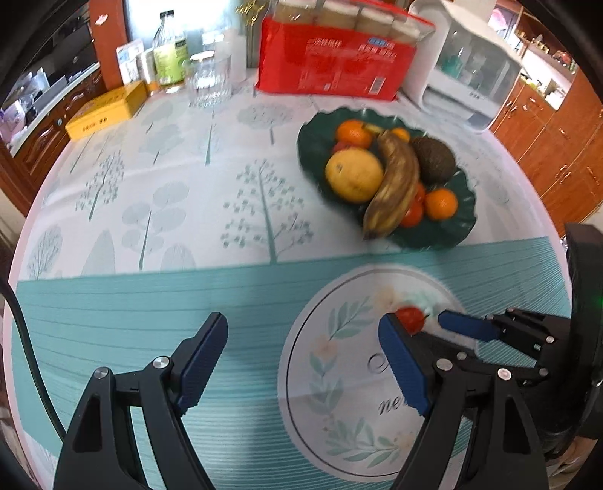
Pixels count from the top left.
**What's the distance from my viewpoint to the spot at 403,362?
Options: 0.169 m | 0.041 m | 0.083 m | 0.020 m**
0.083 m

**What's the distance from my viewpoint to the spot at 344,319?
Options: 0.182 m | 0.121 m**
0.182 m

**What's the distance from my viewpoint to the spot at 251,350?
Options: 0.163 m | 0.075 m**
0.163 m

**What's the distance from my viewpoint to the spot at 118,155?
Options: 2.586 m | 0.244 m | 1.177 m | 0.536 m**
0.244 m

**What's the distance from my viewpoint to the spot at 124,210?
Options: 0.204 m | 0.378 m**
0.204 m

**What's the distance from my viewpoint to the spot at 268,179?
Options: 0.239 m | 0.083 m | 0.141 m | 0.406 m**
0.239 m

